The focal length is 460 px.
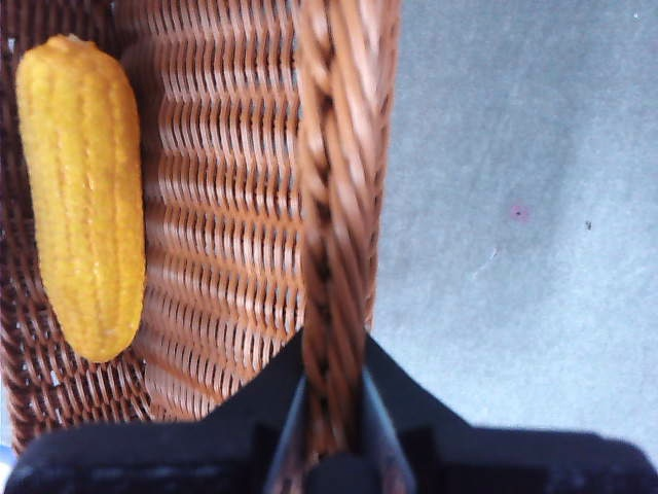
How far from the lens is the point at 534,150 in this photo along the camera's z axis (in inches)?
10.65

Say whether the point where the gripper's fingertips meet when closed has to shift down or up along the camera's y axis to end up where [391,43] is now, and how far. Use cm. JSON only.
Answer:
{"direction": "up", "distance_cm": 6.6}

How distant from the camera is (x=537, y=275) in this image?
0.910 ft

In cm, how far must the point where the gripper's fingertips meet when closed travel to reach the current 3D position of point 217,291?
8.5

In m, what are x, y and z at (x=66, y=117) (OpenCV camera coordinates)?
(-0.107, -0.051, 0.185)

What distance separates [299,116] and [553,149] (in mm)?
172

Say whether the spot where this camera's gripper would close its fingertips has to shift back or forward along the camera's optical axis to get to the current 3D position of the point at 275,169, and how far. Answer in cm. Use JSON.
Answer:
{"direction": "forward", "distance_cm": 4.1}

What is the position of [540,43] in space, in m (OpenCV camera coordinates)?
(0.115, -0.114, 0.264)

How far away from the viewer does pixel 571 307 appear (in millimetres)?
274

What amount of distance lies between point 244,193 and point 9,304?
4.91 inches

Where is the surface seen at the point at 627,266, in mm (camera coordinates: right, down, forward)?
(164, 12, 264)

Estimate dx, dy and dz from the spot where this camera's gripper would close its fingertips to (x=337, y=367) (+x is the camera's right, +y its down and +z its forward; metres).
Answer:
(0.000, 0.001, -0.033)

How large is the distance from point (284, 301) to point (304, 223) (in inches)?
3.40

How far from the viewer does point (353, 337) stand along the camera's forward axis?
0.326 feet

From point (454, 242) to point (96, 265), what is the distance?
0.649 ft

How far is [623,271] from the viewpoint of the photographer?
0.868ft

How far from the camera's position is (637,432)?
0.890 ft

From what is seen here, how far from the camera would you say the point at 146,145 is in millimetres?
217

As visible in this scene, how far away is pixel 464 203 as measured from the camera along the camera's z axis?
0.284 m

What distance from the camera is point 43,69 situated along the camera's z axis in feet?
0.590

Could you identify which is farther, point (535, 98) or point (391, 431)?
point (535, 98)

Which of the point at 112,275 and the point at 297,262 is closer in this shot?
the point at 297,262

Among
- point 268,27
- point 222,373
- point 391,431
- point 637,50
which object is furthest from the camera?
point 637,50

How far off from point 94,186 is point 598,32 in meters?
0.269

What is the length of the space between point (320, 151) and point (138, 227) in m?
0.150

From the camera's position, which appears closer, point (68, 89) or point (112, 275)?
point (68, 89)

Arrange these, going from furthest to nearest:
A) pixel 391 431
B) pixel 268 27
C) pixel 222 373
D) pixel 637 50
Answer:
1. pixel 637 50
2. pixel 222 373
3. pixel 268 27
4. pixel 391 431
